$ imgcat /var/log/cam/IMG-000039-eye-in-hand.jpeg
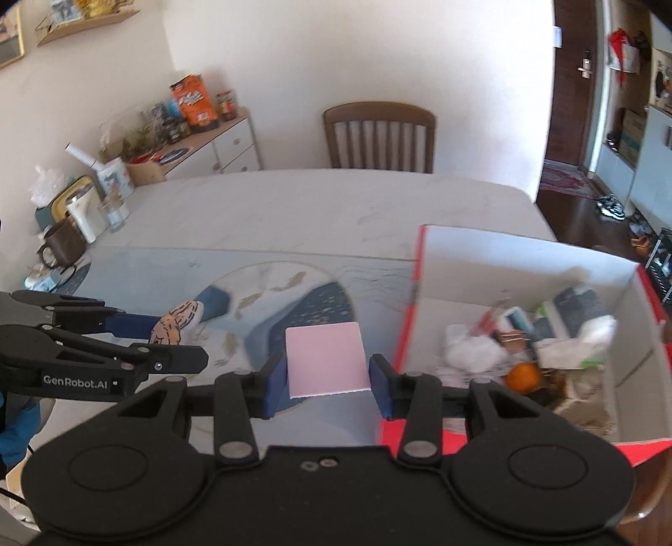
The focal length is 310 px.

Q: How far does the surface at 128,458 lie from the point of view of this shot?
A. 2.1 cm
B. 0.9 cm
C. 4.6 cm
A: C. 4.6 cm
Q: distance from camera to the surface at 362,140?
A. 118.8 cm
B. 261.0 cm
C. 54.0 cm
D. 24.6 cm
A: A. 118.8 cm
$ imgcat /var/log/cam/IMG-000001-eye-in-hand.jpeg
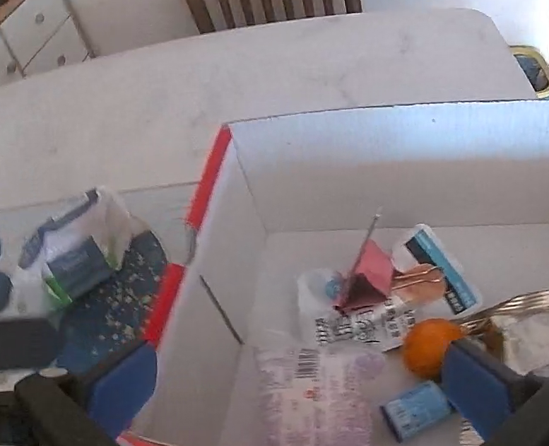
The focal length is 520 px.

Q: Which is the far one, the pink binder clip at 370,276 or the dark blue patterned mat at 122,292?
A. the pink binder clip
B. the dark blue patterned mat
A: B. the dark blue patterned mat
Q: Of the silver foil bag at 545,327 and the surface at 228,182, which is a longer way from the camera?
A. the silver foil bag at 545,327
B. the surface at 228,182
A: B. the surface at 228,182
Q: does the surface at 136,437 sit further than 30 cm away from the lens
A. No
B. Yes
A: A. No
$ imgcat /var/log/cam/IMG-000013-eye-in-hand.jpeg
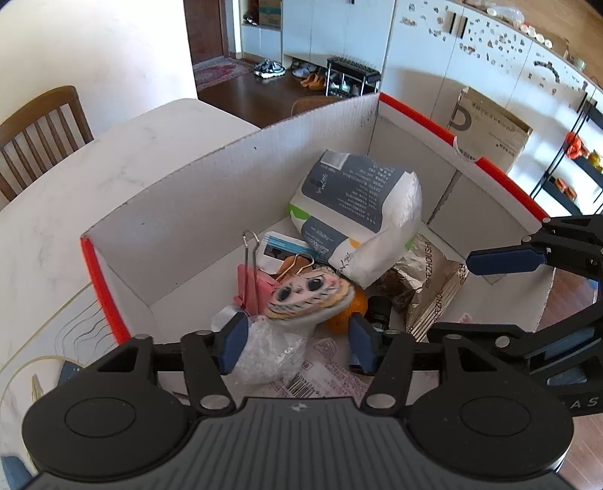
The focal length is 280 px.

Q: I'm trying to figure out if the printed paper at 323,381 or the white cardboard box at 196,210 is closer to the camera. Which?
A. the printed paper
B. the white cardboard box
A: A. the printed paper
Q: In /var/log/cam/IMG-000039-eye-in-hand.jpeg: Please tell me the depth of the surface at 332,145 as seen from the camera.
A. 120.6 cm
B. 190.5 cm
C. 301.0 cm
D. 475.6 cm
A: A. 120.6 cm
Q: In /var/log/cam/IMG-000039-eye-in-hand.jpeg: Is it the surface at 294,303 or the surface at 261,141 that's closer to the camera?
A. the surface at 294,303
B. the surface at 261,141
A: A. the surface at 294,303
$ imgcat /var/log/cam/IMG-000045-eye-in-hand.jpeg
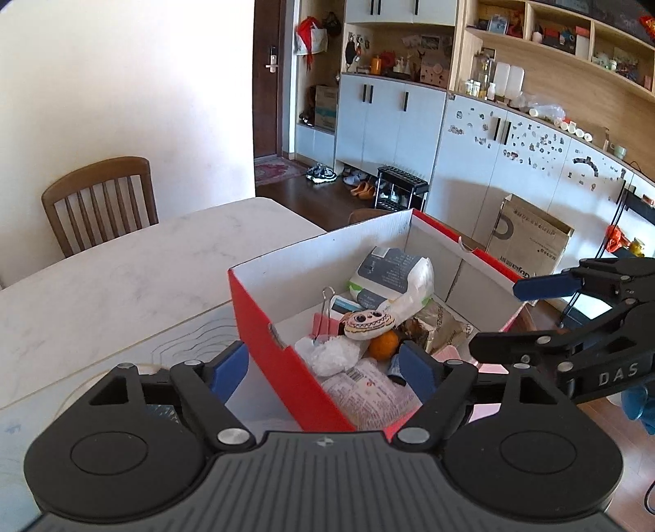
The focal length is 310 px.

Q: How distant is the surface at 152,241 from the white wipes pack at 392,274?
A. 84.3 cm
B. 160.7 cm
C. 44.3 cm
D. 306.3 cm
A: C. 44.3 cm
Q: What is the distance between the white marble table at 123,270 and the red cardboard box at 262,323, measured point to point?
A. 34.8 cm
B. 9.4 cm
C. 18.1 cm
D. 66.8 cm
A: A. 34.8 cm
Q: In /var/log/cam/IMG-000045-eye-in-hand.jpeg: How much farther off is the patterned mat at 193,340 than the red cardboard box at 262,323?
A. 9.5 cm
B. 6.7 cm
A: A. 9.5 cm
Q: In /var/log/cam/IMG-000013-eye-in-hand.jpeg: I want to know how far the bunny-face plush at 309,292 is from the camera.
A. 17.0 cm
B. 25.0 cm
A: A. 17.0 cm
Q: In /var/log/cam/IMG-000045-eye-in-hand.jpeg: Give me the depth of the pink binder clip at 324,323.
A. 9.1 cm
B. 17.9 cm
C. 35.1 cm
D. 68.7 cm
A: C. 35.1 cm
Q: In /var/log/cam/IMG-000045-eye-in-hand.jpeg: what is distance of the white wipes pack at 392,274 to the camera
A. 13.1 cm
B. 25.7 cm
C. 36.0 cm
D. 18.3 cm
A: C. 36.0 cm
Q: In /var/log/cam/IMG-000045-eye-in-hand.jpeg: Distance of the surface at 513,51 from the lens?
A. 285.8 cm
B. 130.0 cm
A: B. 130.0 cm
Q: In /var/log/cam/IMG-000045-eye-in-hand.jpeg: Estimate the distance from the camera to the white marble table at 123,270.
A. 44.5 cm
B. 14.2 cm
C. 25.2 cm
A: A. 44.5 cm
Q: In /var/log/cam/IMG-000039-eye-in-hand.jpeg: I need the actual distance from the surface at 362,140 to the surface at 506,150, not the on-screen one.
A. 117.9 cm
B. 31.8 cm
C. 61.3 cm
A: C. 61.3 cm
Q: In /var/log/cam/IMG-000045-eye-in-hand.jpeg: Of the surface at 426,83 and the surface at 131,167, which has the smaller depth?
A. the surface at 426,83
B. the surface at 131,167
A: B. the surface at 131,167
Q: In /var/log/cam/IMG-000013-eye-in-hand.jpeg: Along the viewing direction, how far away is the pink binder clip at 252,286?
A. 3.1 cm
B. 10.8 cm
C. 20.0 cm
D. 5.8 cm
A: C. 20.0 cm
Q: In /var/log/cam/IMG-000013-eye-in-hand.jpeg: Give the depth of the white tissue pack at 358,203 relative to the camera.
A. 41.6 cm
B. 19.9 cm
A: B. 19.9 cm
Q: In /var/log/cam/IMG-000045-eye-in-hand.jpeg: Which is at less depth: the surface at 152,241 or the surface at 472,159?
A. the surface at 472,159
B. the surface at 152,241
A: B. the surface at 152,241
